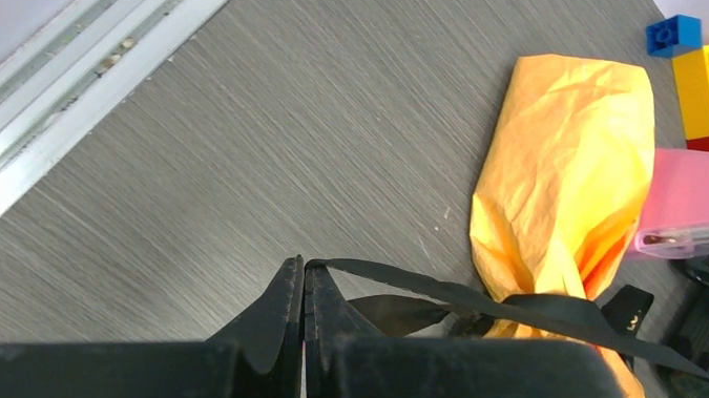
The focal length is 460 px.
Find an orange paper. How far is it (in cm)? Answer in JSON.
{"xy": [567, 168], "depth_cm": 34.7}
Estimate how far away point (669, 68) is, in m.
0.508
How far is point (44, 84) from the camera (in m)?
0.315
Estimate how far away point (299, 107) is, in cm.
35.1
